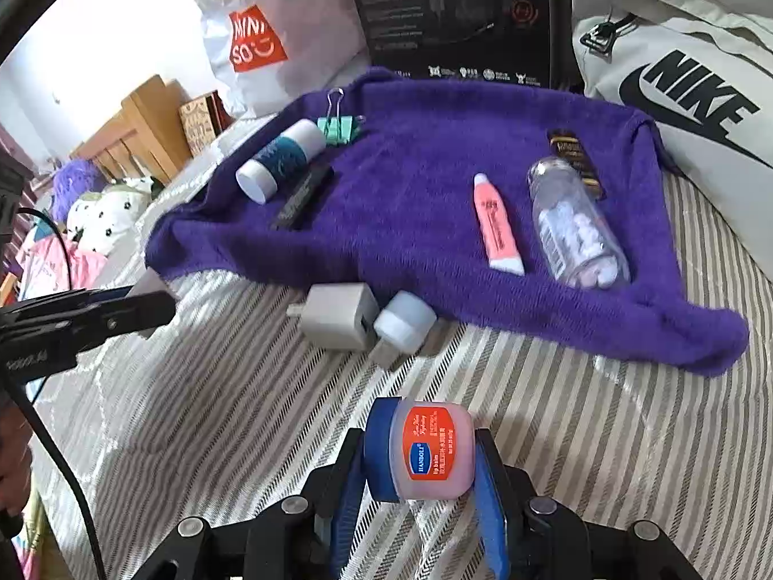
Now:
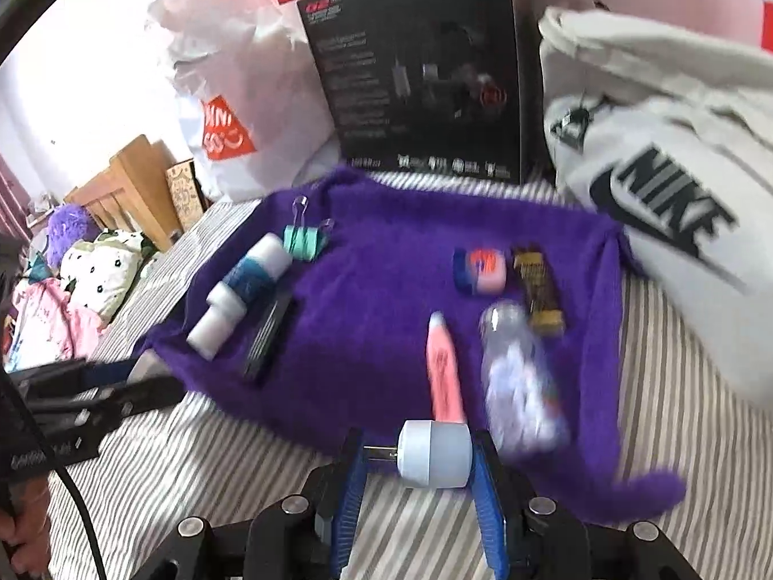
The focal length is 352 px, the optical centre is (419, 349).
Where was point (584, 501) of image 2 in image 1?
[661, 316]
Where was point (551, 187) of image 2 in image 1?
[580, 94]
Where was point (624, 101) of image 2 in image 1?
[647, 20]
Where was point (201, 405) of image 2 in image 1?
[222, 278]
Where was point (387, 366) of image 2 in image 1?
[432, 218]
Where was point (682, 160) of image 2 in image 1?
[705, 62]
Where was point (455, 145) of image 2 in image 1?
[487, 55]
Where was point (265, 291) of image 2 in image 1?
[297, 171]
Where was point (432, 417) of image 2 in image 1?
[483, 259]
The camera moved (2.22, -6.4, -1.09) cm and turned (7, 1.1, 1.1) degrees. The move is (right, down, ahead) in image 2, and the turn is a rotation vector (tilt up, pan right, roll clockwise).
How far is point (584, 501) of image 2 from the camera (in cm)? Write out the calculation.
Match in image 1: (661, 316)
Lens distortion: too large to triangulate
Estimated depth ≈ 12.5 cm
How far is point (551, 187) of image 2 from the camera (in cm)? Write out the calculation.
Match in image 1: (580, 94)
Lens distortion: too large to triangulate
Estimated depth ≈ 31.4 cm
